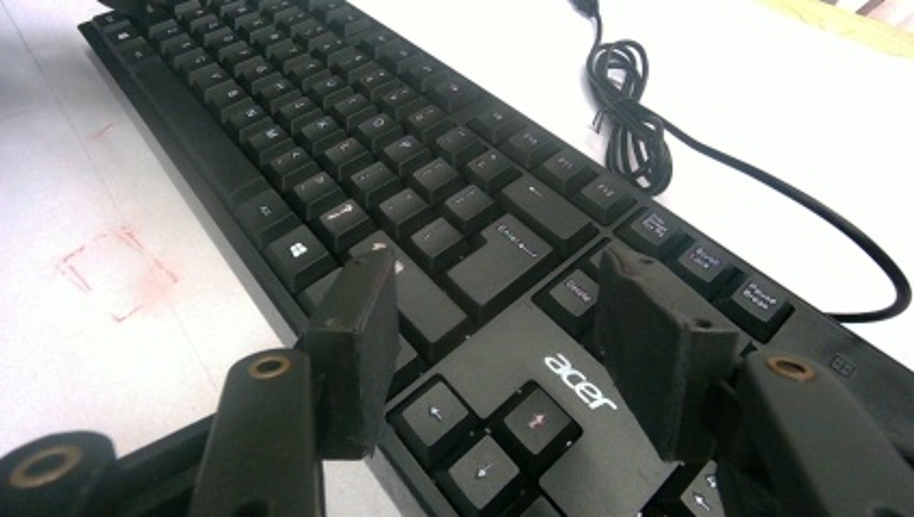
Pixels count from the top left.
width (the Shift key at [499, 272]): 2.0 centimetres
